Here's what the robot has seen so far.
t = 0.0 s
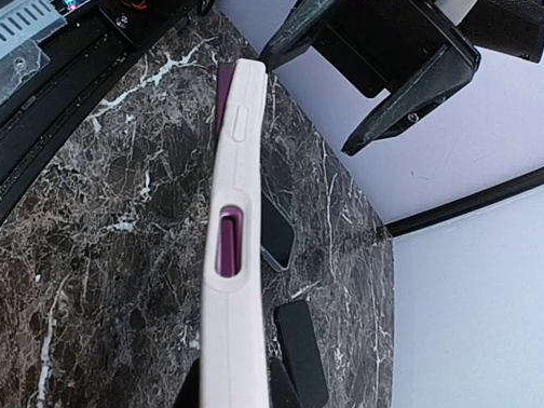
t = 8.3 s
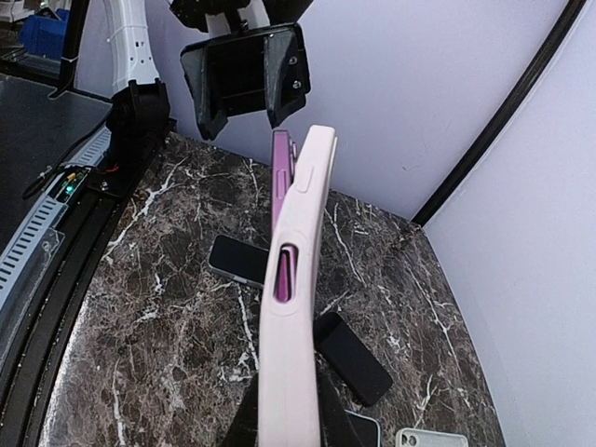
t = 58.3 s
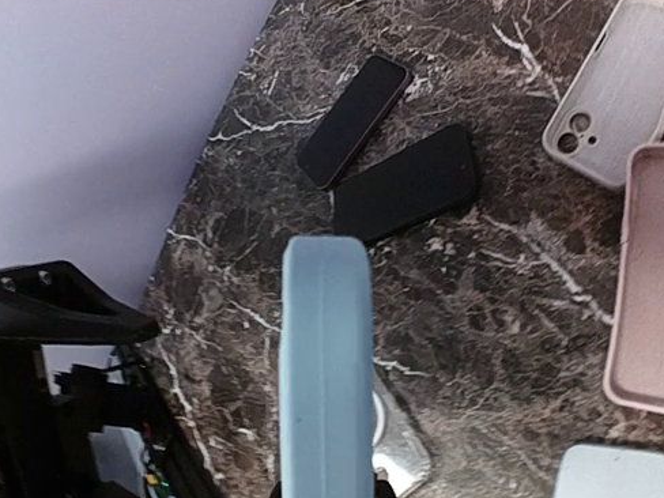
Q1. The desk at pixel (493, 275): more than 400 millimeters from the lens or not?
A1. no

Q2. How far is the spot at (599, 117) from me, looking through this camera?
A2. approximately 271 millimeters

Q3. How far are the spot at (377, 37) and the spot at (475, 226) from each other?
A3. approximately 266 millimeters

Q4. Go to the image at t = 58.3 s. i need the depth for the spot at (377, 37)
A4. approximately 475 millimeters

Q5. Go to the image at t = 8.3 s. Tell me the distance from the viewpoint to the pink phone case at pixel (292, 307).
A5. approximately 73 millimeters

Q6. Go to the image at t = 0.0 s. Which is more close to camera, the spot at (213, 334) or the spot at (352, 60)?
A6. the spot at (213, 334)

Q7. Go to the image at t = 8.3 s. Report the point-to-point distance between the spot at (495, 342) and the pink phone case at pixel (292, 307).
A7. approximately 685 millimeters

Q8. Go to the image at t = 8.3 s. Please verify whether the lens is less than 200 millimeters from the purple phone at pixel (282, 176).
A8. yes

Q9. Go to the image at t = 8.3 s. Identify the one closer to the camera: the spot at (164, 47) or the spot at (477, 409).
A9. the spot at (477, 409)

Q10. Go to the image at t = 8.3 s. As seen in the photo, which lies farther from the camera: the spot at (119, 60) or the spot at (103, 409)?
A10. the spot at (119, 60)

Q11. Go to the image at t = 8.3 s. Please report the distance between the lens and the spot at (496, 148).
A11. approximately 694 millimeters

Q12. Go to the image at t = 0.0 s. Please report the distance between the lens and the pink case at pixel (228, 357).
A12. approximately 60 millimeters

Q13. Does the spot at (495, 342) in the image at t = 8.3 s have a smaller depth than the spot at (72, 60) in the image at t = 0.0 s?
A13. no

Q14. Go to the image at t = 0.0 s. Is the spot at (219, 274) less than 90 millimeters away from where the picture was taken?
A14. yes

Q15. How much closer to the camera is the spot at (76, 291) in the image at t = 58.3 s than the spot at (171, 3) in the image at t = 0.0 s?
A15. 208 millimeters

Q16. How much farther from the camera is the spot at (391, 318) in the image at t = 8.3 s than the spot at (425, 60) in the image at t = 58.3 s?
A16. 109 millimeters

